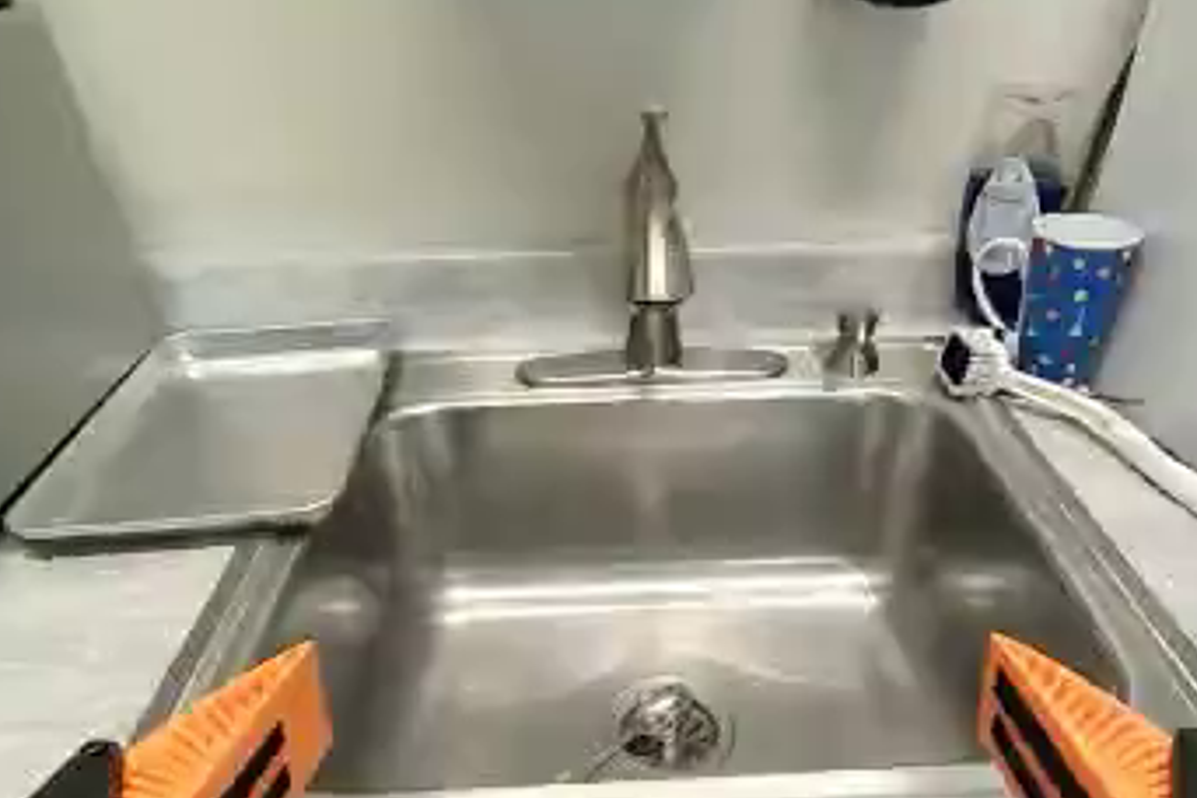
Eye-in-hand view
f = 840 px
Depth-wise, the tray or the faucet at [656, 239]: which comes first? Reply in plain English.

The faucet.

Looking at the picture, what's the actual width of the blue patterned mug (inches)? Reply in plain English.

Approximately 3.1 in.

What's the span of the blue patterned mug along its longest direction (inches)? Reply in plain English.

Roughly 5.6 in.

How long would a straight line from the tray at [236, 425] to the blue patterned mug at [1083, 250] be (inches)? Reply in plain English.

~29.1 in

